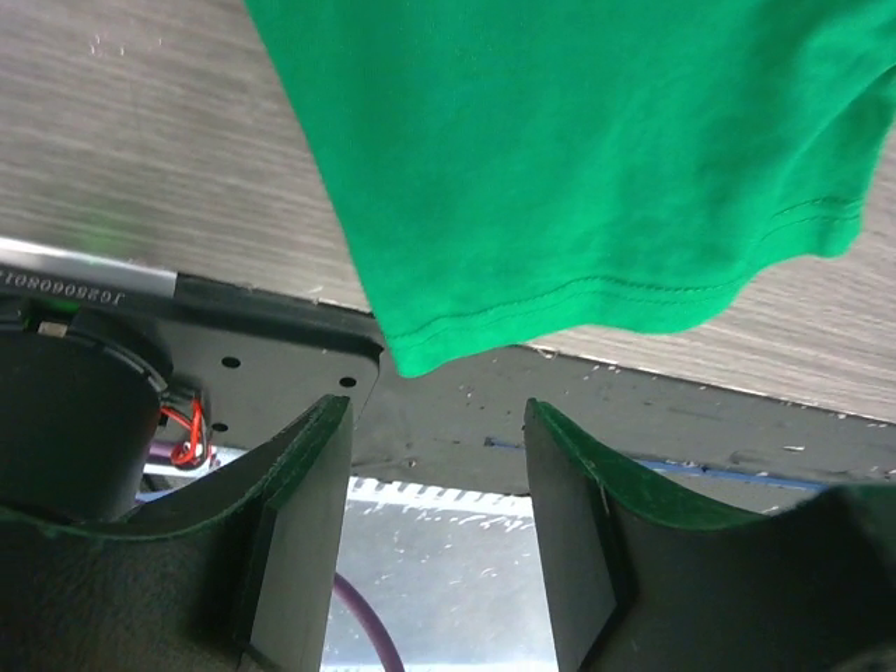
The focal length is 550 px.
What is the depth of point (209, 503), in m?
0.07
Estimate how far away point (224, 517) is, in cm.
6.5
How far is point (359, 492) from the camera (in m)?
0.27
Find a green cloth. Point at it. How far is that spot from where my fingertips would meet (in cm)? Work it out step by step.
Where the fingertips would meet: pixel (436, 406), depth ≈ 14.9 cm
Green cloth: pixel (539, 167), depth ≈ 14.7 cm
Forward = object depth − fingertip depth = 14.7 − 14.9 = -0.2 cm
Right of the fingertips ≈ 2.8 cm
Down from the fingertips ≈ -6.4 cm
Distance = √(forward² + right² + down²) = √((-0.2)² + 2.8² + (-6.4)²) = 7.0 cm
